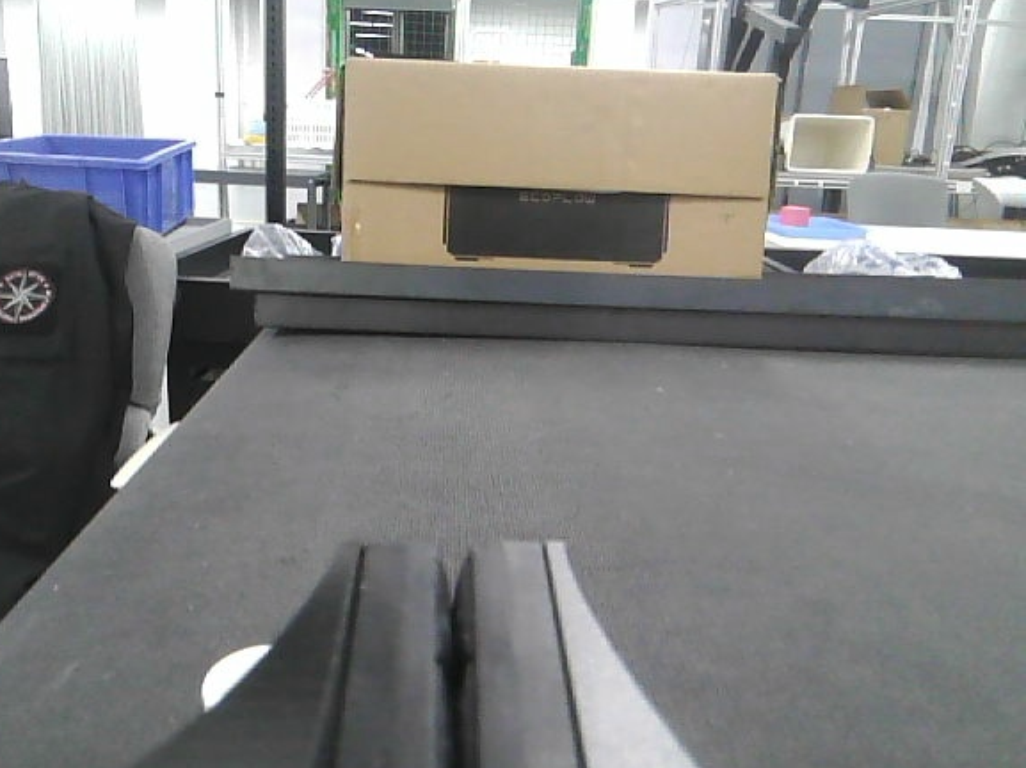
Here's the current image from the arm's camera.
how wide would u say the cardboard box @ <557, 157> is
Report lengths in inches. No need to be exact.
9 in
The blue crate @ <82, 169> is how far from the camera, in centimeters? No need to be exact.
150 cm
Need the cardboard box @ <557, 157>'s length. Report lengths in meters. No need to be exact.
0.47 m
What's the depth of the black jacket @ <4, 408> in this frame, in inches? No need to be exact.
41 in
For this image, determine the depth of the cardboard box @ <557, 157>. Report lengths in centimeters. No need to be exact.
95 cm
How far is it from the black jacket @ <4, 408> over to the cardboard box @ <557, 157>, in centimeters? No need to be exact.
70 cm
